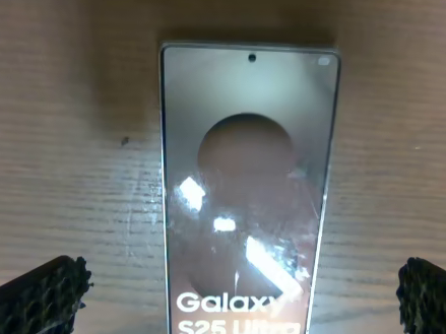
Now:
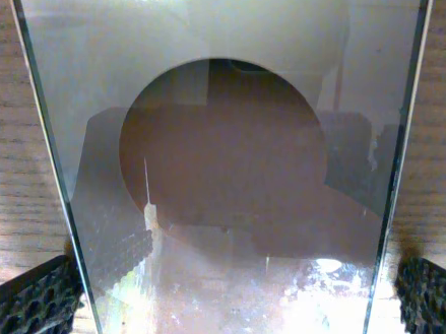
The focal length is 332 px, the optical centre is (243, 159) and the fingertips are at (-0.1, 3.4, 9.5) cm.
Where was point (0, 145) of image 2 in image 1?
[127, 151]
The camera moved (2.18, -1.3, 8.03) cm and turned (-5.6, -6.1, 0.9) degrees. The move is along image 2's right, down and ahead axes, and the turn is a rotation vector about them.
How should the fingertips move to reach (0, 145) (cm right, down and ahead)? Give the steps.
In image 1: (127, 151)
Lens distortion: small
With the camera's turn undone = (127, 151) rotated by (5.6, 6.1, -0.9) degrees = (164, 121)
Disparity in x = 164 - 0 = 164 px
Pixels from centre = 164 - 243 = -79 px
Depth = (focal length * move right - pixels from centre * move ahead) / disparity = (332 * 2.18 - (-79) * 8.03) / 164 = (723.76 - (-634.37)) / 164 = 1358.13 / 164 = 8.3 cm
Right of the camera = (x - centre x) * depth / focal length = (0 - 243) * 8.3 / 332 = -6.1 cm
Down from the camera = (y - centre y) * depth / focal length = (145 - 159) * 8.3 / 332 = -0.4 cm
Offset = (right, down, depth) - fingertips = (-6.1, -0.4, 8.3) - (-0.1, 3.4, 9.5) = (-6.0, -3.8, -1.2) cm
Between the fingers? no
